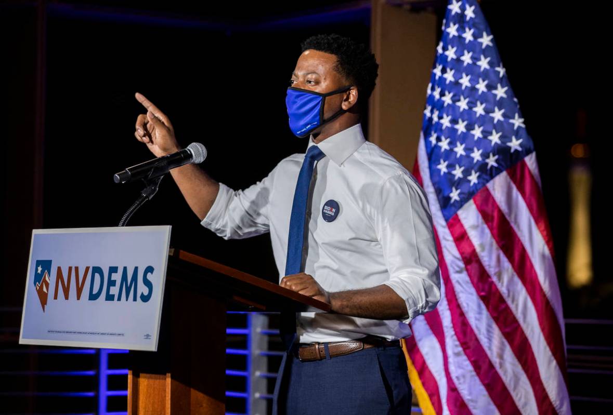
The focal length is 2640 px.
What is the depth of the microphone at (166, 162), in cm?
618.6
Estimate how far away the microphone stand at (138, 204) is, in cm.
615.0
